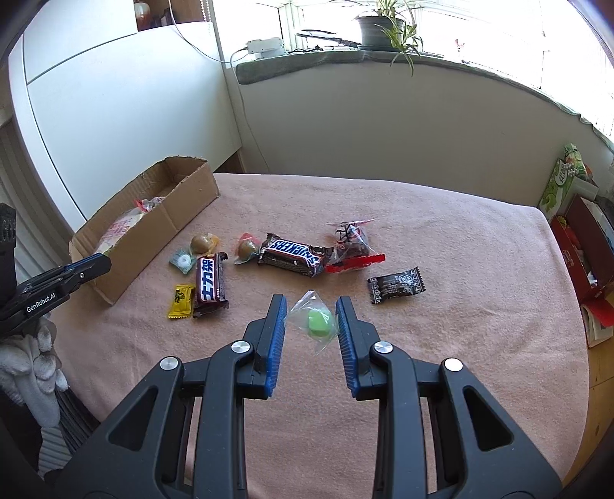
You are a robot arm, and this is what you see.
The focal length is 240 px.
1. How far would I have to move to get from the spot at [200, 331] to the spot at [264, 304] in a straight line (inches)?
~2.8 in
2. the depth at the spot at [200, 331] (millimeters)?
~202 mm
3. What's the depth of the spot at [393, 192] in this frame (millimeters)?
~311 mm
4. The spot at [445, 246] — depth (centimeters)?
~23.8 cm
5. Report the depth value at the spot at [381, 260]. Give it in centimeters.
~21.5 cm
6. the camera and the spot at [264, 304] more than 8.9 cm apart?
Yes
